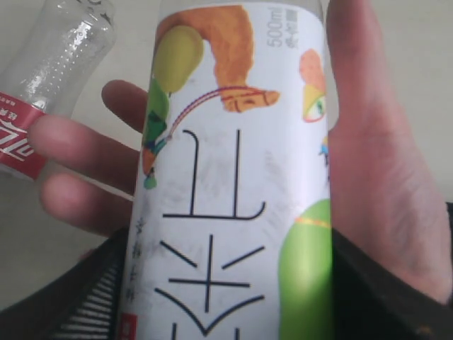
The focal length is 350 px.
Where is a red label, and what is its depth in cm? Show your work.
Location: (18, 115)
Edge pixels: (23, 101), (23, 173)
Apparent span = 173 - 101 = 72 px
Actual span ~ 5.1 cm
Depth = focal length * actual span / apparent span = 350 * 5.1 / 72 = 24.8 cm
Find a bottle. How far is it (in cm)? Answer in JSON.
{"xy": [228, 256], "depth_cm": 8.1}
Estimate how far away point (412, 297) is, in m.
0.072
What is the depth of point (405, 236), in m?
0.139
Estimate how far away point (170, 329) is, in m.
0.063
